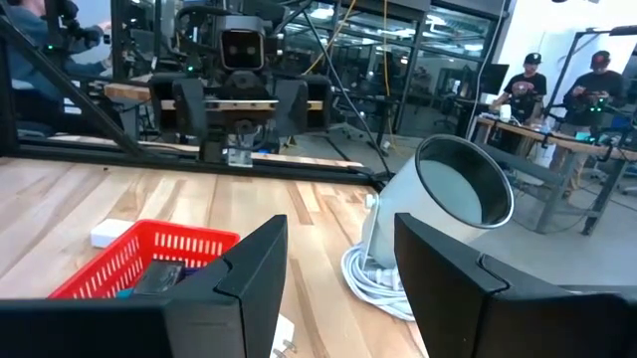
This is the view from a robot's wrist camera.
**Question:** I'm trying to figure out if point (x=411, y=79) or point (x=245, y=49) is closer to the camera. Which? Reply in plain English.
**Answer:** Point (x=245, y=49), it seems.

**Question:** In this image, which is closer: point (x=608, y=265) or point (x=585, y=19)? Reply in plain English.
**Answer:** I'd say point (x=608, y=265).

**Question:** Which is closer to where the photo was taken from, point (x=27, y=275) or point (x=503, y=119)? Reply in plain English.
**Answer:** Point (x=27, y=275), it seems.

**Question:** Estimate the distance from the camera to point (x=616, y=136). (Unit: feet) Reply in plain English.
**Answer:** I'd say 9.6 feet.

**Question:** Compute the norm of the vector from point (x=27, y=275) to point (x=411, y=79). (Unit: feet) Reply in plain English.
**Answer:** About 16.1 feet apart.

**Question:** Point (x=608, y=265) is how far from point (x=503, y=119) (feet)? Reply in plain English.
**Answer:** It comes to 5.3 feet.

